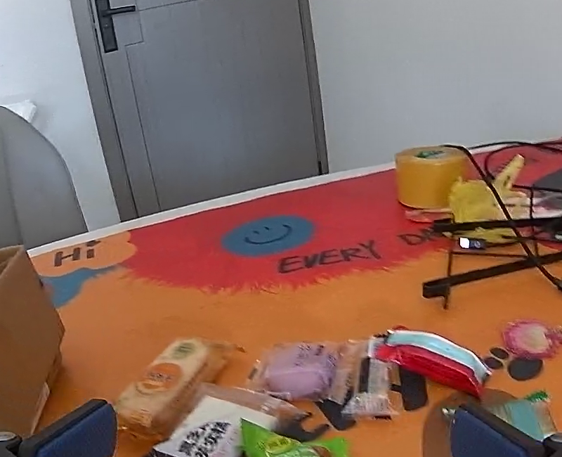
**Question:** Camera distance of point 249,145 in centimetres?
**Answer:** 209.3 cm

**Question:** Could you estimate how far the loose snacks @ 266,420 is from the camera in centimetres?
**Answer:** 26.7 cm

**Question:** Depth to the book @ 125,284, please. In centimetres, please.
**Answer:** I can't tell, because I don't see any book.

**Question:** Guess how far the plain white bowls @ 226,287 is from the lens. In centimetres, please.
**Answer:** I can't find the plain white bowls in this picture.

